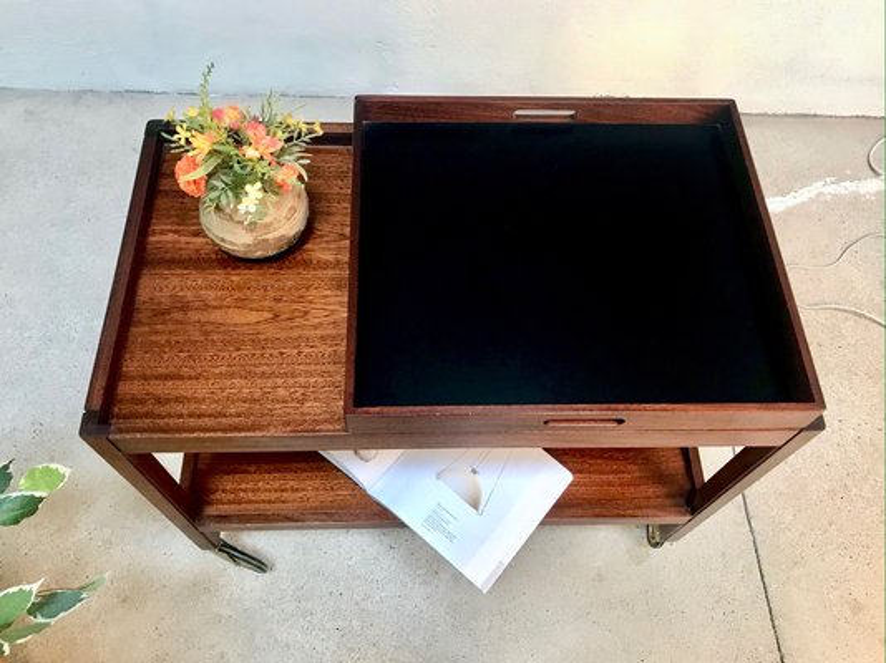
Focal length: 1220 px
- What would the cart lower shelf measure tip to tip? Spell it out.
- sixty-two centimetres
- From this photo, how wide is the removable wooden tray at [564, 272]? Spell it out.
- forty-eight centimetres
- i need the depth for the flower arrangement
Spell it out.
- one hundred twenty-two centimetres
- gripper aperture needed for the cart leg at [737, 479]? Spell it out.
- four centimetres
